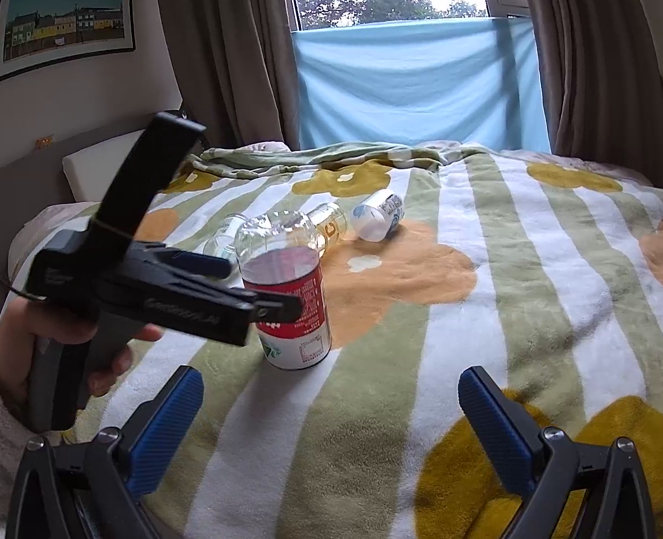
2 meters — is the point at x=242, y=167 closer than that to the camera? Yep
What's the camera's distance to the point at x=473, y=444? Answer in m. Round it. 0.15
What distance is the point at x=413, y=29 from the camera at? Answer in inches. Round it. 36
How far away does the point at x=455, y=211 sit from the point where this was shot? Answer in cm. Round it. 48
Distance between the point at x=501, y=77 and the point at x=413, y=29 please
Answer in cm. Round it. 40
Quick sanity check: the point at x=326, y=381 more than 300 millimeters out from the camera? Nope
